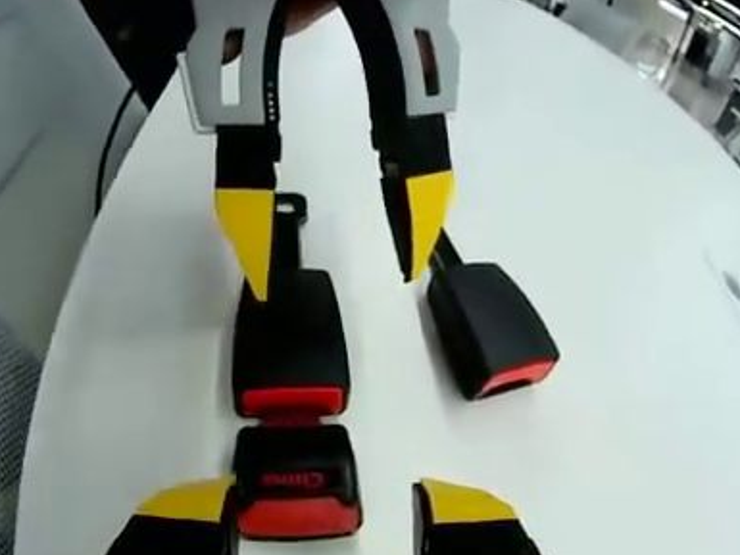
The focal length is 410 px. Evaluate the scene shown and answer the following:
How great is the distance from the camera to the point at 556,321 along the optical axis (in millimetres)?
249

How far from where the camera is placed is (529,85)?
54.3cm

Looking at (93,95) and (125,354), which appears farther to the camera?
(93,95)

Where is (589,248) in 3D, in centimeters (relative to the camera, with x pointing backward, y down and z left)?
(-30.7, -2.4, -18.4)

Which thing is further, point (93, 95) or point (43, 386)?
point (93, 95)

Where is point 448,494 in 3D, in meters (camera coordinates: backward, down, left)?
(-0.093, 0.055, -0.022)

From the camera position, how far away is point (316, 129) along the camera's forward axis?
1.133 ft

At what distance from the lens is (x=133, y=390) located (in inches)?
6.79

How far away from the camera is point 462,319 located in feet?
0.666

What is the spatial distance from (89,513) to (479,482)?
0.185m

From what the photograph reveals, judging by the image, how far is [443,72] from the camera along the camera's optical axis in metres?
0.144

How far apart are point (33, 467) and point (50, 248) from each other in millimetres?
154

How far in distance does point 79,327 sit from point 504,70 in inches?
25.40

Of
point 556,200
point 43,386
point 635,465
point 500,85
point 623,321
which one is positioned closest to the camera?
point 43,386

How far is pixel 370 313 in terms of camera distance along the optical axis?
9.00 inches

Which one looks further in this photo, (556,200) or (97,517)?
(556,200)

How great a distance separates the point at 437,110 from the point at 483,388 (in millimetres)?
128

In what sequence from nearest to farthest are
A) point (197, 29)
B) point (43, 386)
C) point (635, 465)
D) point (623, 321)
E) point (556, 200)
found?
point (197, 29), point (43, 386), point (635, 465), point (623, 321), point (556, 200)

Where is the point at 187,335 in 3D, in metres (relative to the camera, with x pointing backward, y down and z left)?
(-0.199, 0.031, 0.096)

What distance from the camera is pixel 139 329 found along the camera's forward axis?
0.637 feet

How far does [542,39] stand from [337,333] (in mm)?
1019

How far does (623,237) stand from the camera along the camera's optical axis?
1.086ft

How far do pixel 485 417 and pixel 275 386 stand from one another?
0.364ft
